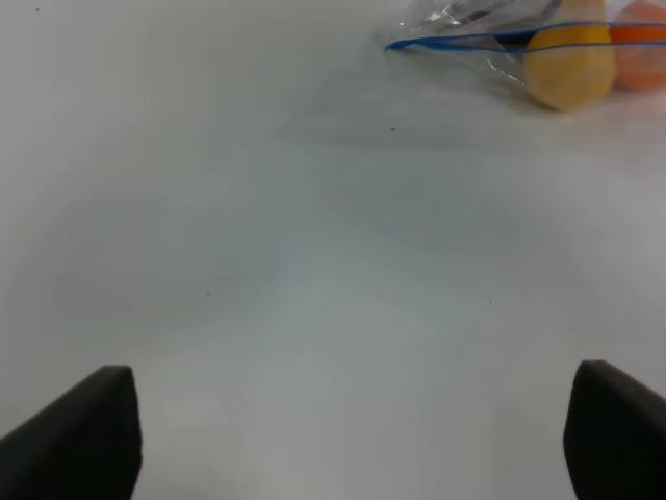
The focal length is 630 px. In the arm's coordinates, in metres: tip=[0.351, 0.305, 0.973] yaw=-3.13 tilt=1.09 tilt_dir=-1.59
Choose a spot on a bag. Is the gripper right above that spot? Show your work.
Bag: at (569, 51)
Where the gripper would land: below the image
Error right in the image ~ 0.168 m
Error up in the image ~ 0.330 m
Image right, in the arm's axes = (cos(yaw), sin(yaw)) = (cos(-3.13), sin(-3.13)) = (-1.000, -0.012)
Image up, in the arm's axes = (-sin(yaw), cos(yaw)) = (0.012, -1.000)
Move = error right * image right + error up * image up = 0.168 * (-1.000, -0.012) + 0.330 * (0.012, -1.000) = (-0.164, -0.332) m
New position = tip + move = (0.351, 0.305) + (-0.164, -0.332) = (0.187, -0.027) m
Length of the move = sqrt((-0.164)**2 + (-0.332)**2) = 0.370 m
Lined up (within 0.02 m)? 0.370 >= 0.02, so no
